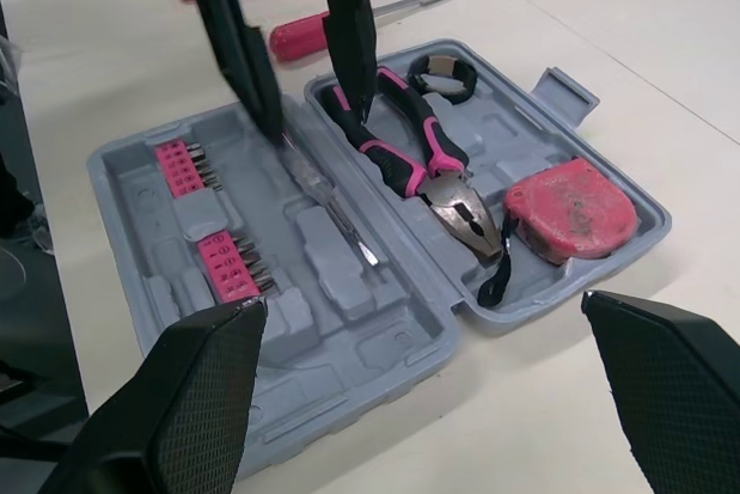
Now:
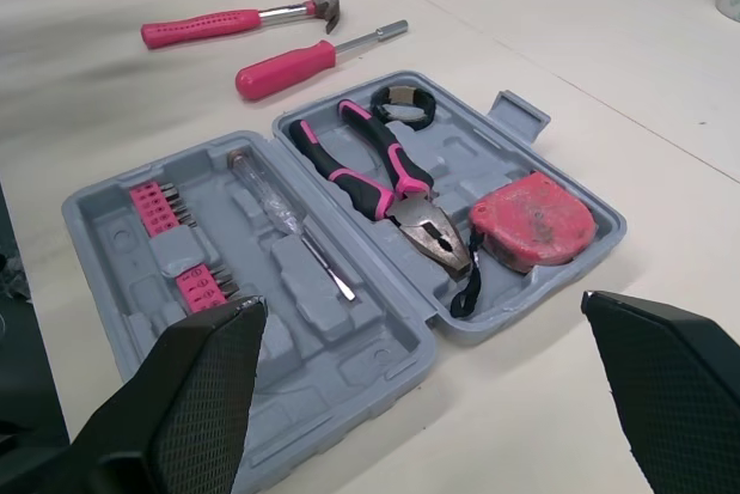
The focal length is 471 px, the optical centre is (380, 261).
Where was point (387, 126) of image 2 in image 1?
[424, 97]
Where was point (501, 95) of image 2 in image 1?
[548, 72]
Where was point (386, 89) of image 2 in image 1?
[426, 57]
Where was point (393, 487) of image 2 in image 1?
[405, 474]
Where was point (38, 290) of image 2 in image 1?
[60, 242]
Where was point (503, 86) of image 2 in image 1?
[551, 63]
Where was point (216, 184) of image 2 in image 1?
[245, 147]
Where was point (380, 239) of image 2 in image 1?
[409, 218]
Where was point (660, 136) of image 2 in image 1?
[715, 128]
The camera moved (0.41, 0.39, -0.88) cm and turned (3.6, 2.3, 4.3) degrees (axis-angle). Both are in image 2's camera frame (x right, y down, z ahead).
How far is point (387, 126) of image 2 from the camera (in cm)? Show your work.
In image 1: (424, 97)
Lens distortion: small
Without the rotation = (424, 97) rotated by (-3.6, -2.3, -4.3) degrees = (393, 128)
Parallax in x = 393 - 387 = 6 px, too small to triangulate
Depth by eye ≈ 31.5 cm
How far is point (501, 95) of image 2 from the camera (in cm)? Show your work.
In image 1: (548, 72)
Lens distortion: small
Without the rotation = (548, 72) rotated by (-3.6, -2.3, -4.3) degrees = (510, 97)
Parallax in x = 510 - 501 = 9 px, too small to triangulate
Depth by eye ≈ 30.3 cm
